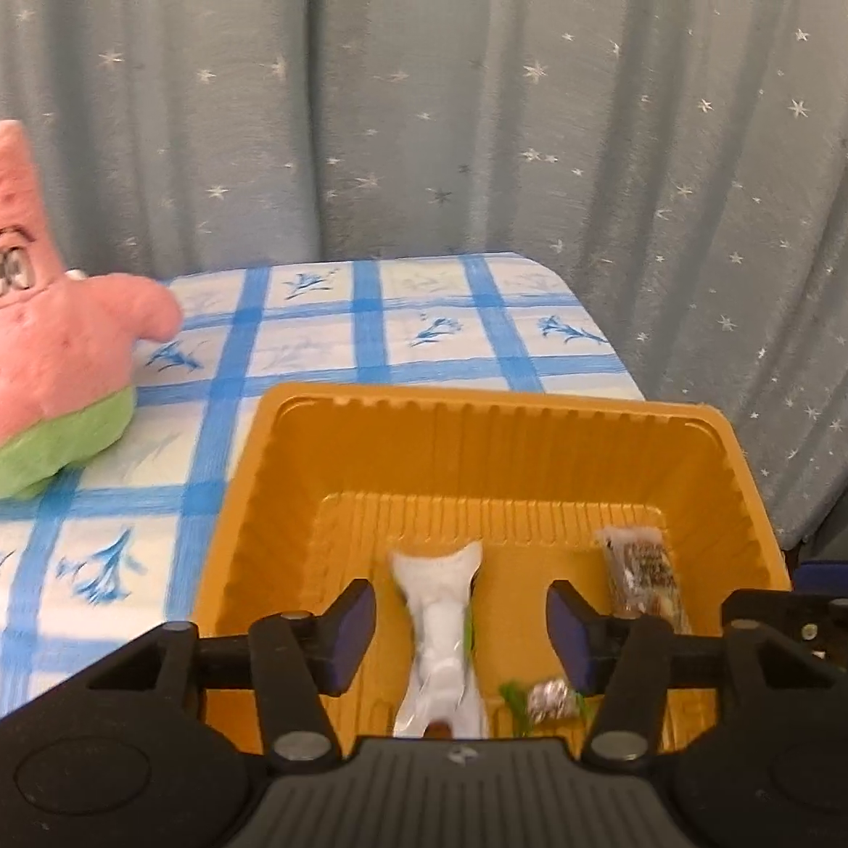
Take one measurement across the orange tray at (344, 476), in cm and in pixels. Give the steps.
True span ≈ 17.0 cm
Edges: (488, 713), (497, 392)
Span in the image = √((497 − 488)² + (713 − 392)²) = 321 px
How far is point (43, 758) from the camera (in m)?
0.045
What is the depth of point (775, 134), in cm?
56.4
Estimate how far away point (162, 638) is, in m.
0.083
